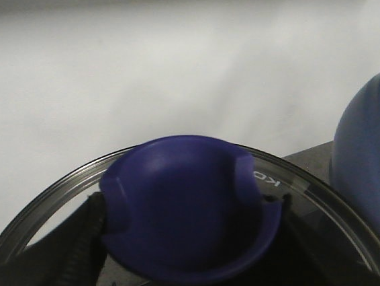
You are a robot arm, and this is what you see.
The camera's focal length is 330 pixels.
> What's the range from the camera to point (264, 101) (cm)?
Around 44.6 cm.
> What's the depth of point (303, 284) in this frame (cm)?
Looks like 9.8 cm.
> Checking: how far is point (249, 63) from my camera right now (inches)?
I'd estimate 15.5 in.
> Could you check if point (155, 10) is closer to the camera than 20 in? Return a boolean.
True
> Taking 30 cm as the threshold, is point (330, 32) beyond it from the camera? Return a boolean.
True
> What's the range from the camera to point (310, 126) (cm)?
Around 53.3 cm.
